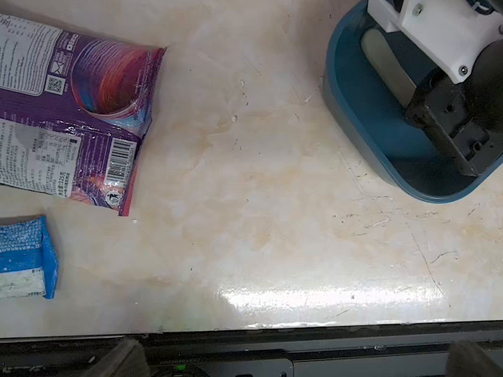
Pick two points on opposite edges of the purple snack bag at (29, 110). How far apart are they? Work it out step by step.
Real span ≈ 12.0 cm
Opposite edges: (11, 186), (50, 26)
Apparent span = sqrt((50 - 11)^2 + (186 - 26)^2) = 165 px
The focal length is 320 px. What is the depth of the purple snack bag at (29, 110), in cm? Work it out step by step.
Depth = focal length * real span / apparent span = 320 * 12.0 / 165 = 23.3 cm
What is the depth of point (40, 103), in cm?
24.1
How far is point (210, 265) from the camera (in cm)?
28.9
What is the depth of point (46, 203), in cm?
27.1
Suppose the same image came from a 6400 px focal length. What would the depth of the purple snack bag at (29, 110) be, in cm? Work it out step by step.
Depth = focal length * real span / apparent span = 6400 * 12.0 / 165 = 465.5 cm
